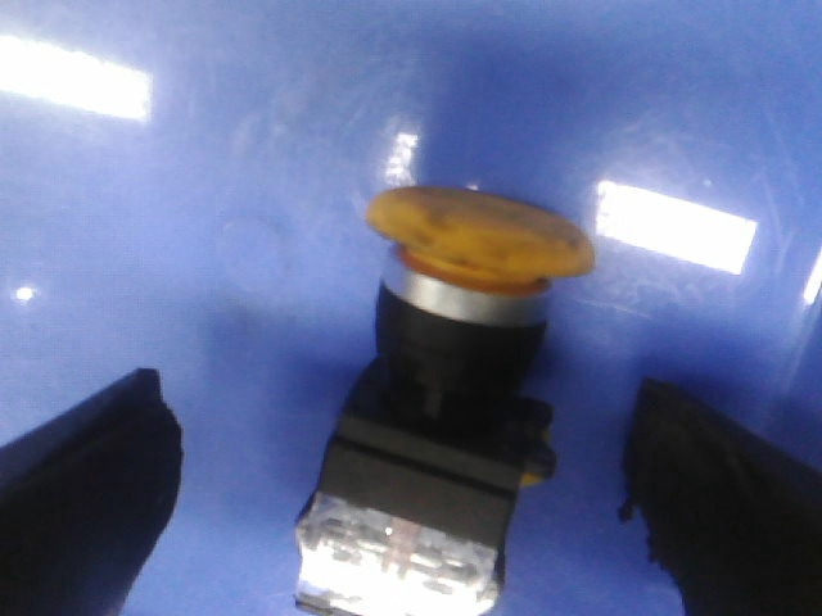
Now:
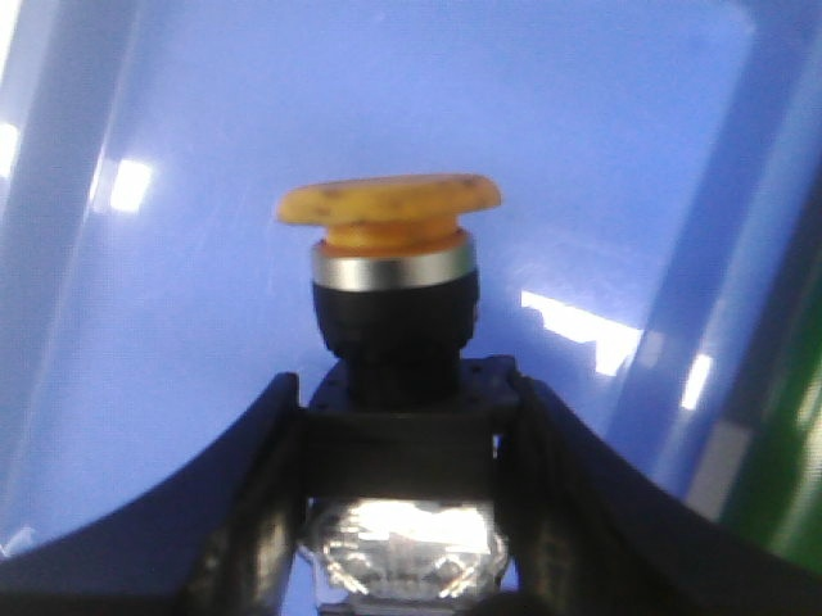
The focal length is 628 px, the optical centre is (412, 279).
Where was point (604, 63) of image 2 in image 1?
out of view
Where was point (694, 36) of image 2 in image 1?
out of view
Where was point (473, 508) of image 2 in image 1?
moved
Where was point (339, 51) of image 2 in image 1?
out of view
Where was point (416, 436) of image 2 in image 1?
moved
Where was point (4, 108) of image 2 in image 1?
out of view
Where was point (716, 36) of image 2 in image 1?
out of view
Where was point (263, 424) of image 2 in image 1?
on the gripper
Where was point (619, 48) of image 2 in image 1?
out of view
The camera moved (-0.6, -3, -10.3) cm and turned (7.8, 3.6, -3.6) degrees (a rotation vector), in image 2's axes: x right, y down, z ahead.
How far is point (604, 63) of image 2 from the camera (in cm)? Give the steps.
Match in image 1: out of view, so can't triangulate
Depth by eye ≈ 22.2 cm
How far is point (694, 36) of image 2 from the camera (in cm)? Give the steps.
Match in image 1: out of view, so can't triangulate
Depth by eye ≈ 21.7 cm
